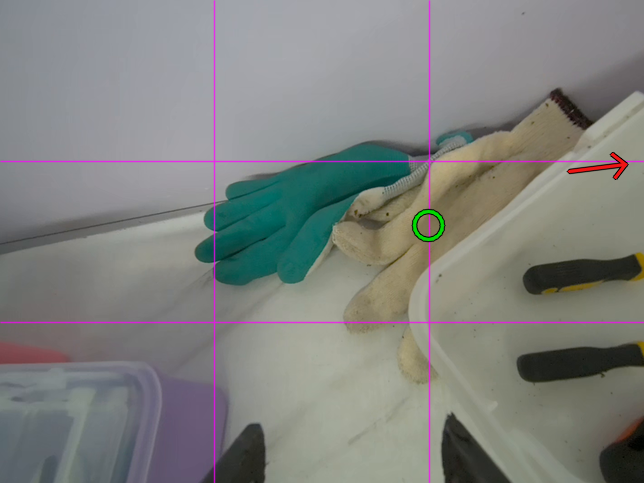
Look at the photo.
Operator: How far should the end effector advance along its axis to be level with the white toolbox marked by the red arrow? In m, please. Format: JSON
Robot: {"answer_m": 0.159}
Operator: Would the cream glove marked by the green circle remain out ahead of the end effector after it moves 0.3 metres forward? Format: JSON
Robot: {"answer": false}
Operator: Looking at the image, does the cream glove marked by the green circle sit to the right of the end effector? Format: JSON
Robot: {"answer": true}
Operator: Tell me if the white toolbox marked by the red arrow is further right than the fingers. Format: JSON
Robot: {"answer": true}
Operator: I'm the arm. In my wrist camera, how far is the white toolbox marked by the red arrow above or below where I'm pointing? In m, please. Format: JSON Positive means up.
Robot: {"up_m": 0.052}
